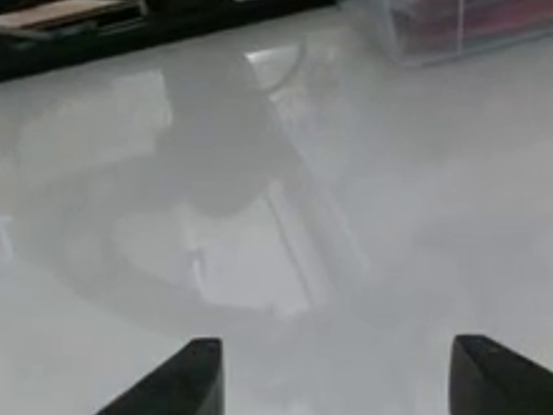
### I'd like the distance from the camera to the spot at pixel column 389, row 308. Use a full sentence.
The spot at pixel column 389, row 308 appears at a camera distance of 0.293 meters.

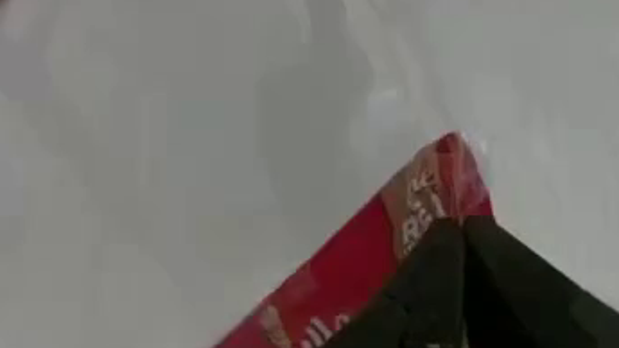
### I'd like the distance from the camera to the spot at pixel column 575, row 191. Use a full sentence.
The spot at pixel column 575, row 191 appears at a camera distance of 0.234 meters.

